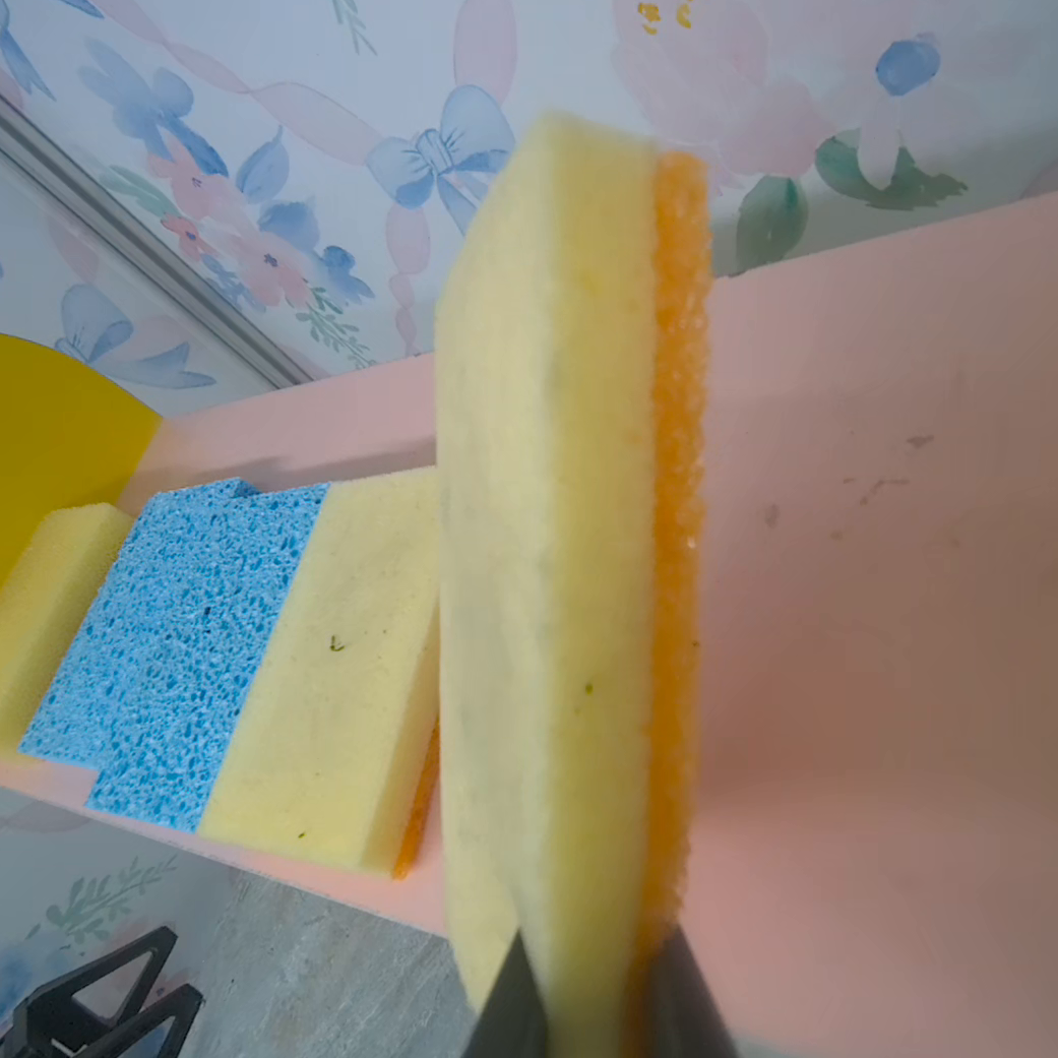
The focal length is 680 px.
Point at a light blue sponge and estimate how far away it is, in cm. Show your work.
Position in the image: (138, 711)
Opposite edges: (99, 810), (227, 480)
Size in the image = √((227 - 99)² + (810 - 480)²) = 354 px
Real size ≈ 13.2 cm
Depth = focal length · real size / size in the image = 680 · 13.2 / 354 = 25.4 cm
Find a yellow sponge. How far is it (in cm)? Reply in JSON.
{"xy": [335, 725], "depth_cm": 19.2}
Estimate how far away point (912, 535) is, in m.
0.160
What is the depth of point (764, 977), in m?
0.134
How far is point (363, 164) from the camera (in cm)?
54.5
